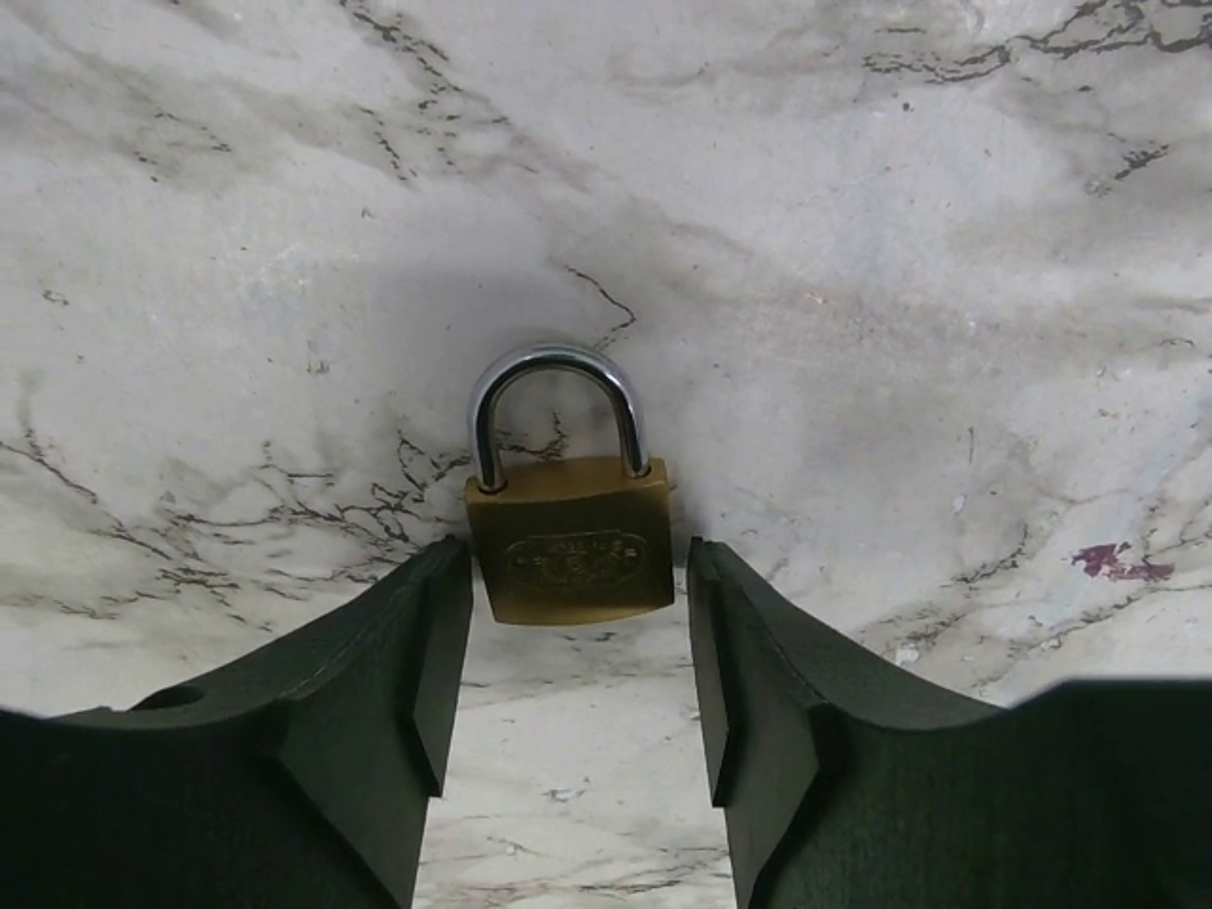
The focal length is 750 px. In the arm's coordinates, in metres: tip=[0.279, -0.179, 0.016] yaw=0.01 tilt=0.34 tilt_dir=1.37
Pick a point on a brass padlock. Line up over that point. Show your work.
Brass padlock: pixel (570, 534)
Going straight down, the gripper lands at: (578, 557)
Gap right in the image: about -0.002 m
Gap up in the image: about 0.010 m
Image right, in the arm's axes = (cos(yaw), sin(yaw)) = (cos(0.01), sin(0.01)) = (1.000, 0.010)
Image up, in the arm's axes = (-sin(yaw), cos(yaw)) = (-0.010, 1.000)
Move = gap right * image right + gap up * image up = -0.002 * (1.000, 0.010) + 0.010 * (-0.010, 1.000) = (-0.002, 0.010) m
New position = tip + move = (0.279, -0.179) + (-0.002, 0.010) = (0.277, -0.169) m
Length of the move = sqrt((-0.002)^2 + 0.010^2) = 0.010 m
Lined up before moving (within 0.02 m)? 0.010 < 0.02, so yes
